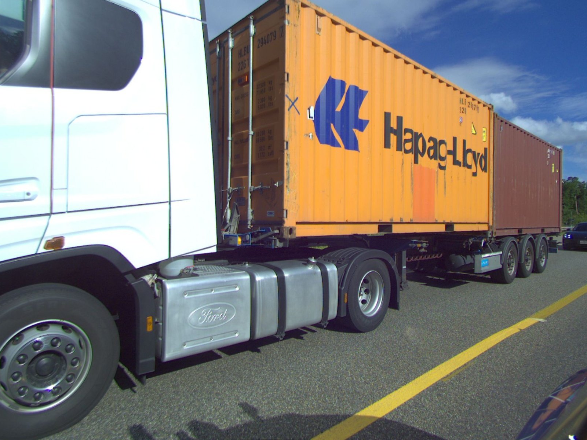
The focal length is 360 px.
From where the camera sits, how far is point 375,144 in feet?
16.3

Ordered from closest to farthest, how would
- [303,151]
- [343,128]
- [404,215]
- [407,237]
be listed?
[303,151] → [343,128] → [404,215] → [407,237]

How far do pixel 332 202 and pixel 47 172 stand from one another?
9.63ft

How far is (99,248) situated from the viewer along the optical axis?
8.17ft

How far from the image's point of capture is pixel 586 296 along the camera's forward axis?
7448 mm

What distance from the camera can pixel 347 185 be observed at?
4.61 m

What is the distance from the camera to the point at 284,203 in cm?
400

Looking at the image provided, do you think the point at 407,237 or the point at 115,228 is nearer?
the point at 115,228

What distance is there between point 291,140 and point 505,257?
6.82m

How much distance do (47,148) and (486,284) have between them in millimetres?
8879

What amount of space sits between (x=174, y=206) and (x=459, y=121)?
5763 mm

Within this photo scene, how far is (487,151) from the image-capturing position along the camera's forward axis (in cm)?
762

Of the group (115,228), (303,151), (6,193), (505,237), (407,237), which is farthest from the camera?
(505,237)

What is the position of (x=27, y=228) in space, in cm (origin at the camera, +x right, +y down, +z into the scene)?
(-171, 5, 223)

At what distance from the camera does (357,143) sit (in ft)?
15.4

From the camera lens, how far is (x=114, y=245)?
2.58m

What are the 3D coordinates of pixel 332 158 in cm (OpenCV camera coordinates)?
(46, -71, 435)

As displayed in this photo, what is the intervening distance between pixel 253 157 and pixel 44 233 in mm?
2481

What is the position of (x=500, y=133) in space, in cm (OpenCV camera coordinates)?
(450, -182, 827)

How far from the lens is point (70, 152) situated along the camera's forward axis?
7.80 ft

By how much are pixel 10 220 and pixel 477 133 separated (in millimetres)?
7621

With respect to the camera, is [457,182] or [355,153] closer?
[355,153]
